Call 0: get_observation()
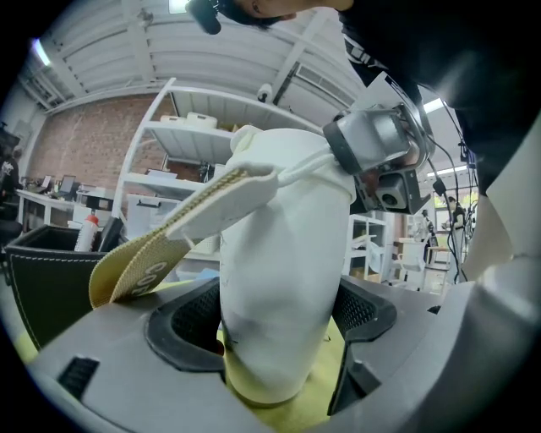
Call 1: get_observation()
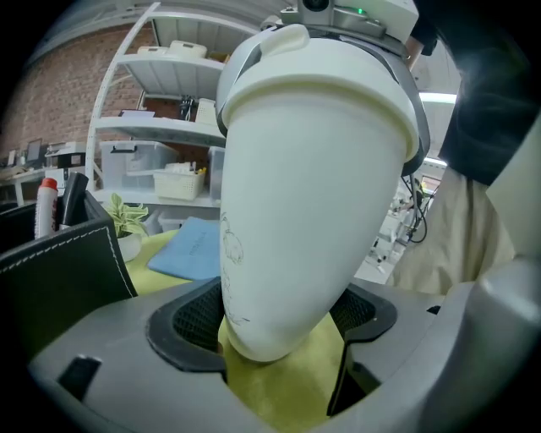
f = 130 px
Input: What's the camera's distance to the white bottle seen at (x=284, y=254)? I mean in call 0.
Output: 2.0 in
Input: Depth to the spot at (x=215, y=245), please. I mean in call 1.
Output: 8.4 in
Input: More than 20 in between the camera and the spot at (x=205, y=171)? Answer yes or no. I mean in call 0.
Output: Yes
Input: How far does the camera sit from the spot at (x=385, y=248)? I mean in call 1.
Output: 61.1 in
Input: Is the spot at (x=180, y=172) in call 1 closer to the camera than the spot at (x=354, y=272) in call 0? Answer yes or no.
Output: Yes
